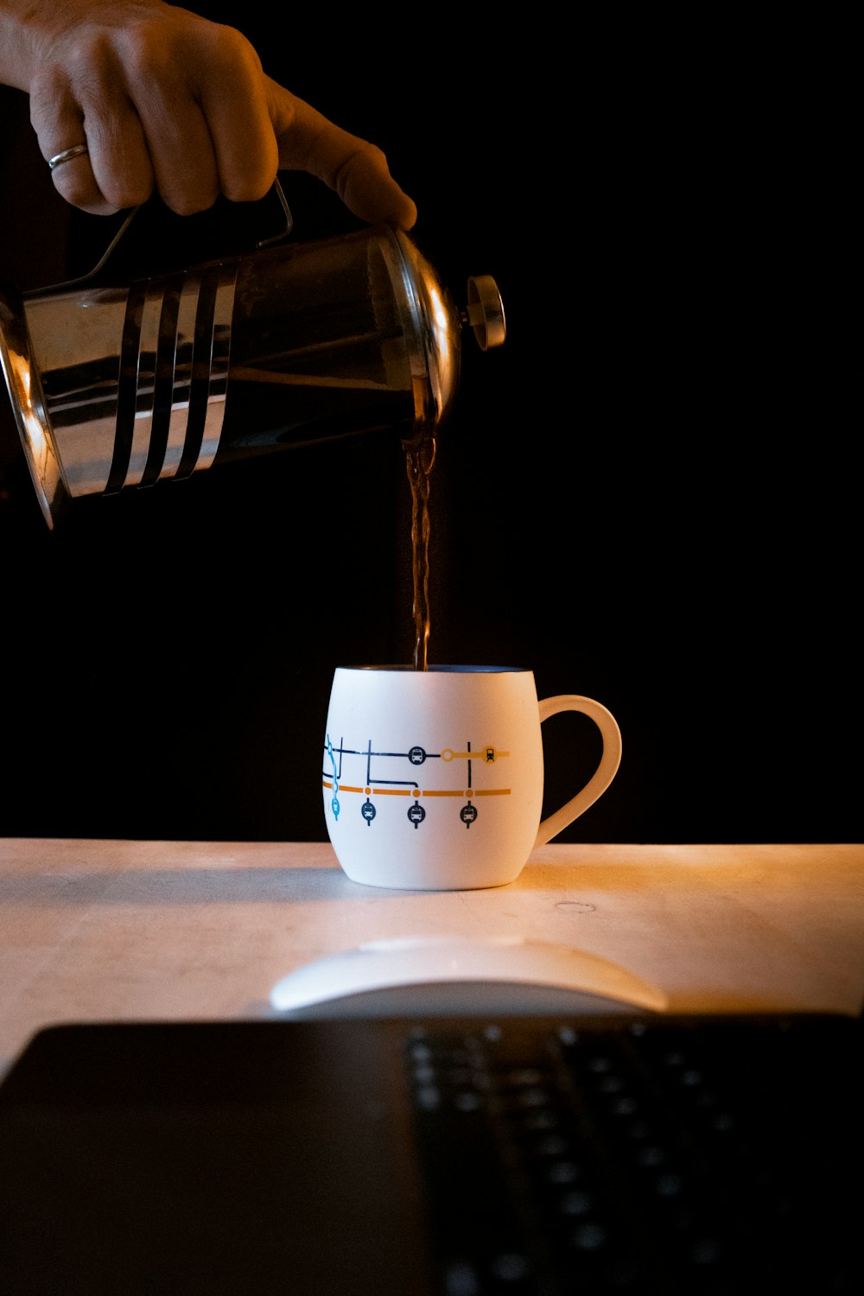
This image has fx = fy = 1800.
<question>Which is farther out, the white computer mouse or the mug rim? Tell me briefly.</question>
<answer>That would be the mug rim.</answer>
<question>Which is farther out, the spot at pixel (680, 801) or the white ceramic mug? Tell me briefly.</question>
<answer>That would be the spot at pixel (680, 801).</answer>
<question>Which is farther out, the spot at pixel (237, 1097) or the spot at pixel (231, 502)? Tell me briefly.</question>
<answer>That would be the spot at pixel (231, 502).</answer>
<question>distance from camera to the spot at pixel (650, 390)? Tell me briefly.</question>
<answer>Roughly 0.851 metres.</answer>
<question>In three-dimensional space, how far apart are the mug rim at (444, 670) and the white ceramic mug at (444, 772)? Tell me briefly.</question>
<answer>Around 0.082 metres, point to point.</answer>
